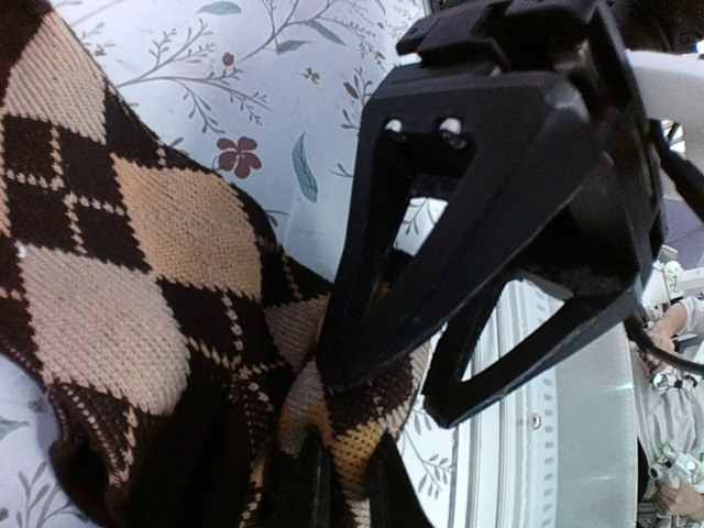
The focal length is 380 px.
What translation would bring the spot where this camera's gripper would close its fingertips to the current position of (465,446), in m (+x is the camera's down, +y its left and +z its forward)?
(0.035, -0.054, 0.060)

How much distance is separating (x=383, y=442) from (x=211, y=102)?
12.3 centimetres

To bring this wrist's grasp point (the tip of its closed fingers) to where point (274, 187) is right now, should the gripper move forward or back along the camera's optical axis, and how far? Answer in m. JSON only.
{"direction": "forward", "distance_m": 0.037}

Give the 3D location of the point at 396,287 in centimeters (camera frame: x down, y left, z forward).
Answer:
(0.6, -1.0, 7.7)

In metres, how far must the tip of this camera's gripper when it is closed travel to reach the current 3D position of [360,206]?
0.065

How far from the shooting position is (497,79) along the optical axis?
61 mm

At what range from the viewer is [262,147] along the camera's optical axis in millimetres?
132

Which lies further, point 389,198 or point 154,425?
point 389,198

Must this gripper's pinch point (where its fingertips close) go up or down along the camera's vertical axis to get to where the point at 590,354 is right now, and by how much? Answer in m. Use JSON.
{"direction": "down", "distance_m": 0.045}

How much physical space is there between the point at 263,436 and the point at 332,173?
0.345ft

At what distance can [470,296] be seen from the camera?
73 mm

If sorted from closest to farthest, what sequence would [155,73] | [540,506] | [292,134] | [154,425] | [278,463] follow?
[154,425]
[278,463]
[155,73]
[292,134]
[540,506]

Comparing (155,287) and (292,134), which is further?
(292,134)

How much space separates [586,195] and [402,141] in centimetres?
4.9

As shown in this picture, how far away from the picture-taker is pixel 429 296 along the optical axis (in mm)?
71

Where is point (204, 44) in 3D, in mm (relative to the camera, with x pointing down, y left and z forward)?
(-87, 59, 127)

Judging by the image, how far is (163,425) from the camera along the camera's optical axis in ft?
0.205

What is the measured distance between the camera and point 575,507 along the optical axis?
217 mm

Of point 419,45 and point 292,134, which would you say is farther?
point 292,134

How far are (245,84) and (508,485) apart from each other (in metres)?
0.235

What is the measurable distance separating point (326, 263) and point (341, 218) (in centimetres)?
2.2

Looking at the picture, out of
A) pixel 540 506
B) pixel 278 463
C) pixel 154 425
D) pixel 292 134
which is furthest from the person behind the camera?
pixel 540 506

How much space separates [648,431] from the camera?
58.4cm

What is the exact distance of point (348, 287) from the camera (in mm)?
92

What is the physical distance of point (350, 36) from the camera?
0.203 metres

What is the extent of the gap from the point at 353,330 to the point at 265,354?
28mm

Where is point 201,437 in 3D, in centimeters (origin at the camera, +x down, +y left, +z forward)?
(4.0, 3.3, 7.4)
